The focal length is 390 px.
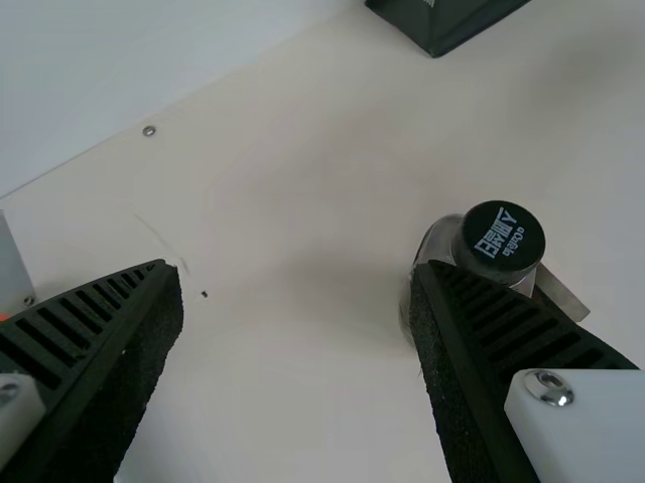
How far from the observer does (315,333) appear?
33.5 cm

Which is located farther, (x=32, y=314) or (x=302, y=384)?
(x=302, y=384)

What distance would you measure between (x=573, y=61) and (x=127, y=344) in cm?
53.5

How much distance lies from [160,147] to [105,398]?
1.311 ft

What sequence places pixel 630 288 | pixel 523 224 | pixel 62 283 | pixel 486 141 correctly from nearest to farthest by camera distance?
pixel 523 224
pixel 630 288
pixel 62 283
pixel 486 141

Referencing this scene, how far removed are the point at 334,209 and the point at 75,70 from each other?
0.28m

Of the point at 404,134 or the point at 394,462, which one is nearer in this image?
the point at 394,462

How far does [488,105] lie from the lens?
42.5cm

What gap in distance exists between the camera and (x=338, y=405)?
0.31m

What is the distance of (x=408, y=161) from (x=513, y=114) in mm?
130

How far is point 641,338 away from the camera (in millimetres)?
317

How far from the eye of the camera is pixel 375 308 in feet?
1.12

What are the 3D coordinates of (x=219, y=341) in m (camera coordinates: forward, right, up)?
(0.337, -0.089, -0.091)

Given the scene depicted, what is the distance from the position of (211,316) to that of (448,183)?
0.26 meters

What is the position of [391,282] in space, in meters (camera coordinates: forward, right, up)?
(0.349, 0.061, -0.041)

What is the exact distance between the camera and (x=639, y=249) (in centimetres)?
34.8

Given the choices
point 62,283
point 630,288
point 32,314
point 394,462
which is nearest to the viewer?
point 32,314

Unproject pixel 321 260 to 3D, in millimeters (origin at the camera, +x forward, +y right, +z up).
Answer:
(362, -1, -23)

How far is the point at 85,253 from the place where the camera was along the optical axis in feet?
1.25

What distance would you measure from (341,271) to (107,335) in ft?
0.92

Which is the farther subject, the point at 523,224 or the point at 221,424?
the point at 221,424

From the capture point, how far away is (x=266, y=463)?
29.6cm

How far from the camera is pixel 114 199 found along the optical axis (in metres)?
0.40
